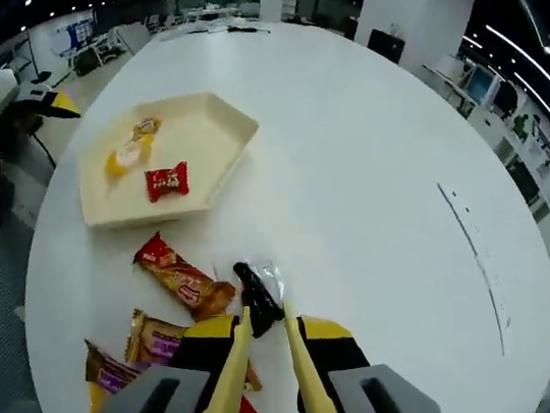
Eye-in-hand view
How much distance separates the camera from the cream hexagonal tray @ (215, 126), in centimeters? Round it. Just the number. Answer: 25
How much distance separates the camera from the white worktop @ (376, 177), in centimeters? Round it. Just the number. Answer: 24
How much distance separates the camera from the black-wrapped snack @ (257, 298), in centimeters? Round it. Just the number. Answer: 14
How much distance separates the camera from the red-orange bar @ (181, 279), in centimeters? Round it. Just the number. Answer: 14
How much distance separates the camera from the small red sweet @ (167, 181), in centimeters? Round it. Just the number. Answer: 18
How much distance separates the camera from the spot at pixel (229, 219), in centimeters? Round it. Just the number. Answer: 19
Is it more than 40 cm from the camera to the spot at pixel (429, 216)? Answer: no
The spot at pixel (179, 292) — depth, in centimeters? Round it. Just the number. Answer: 13
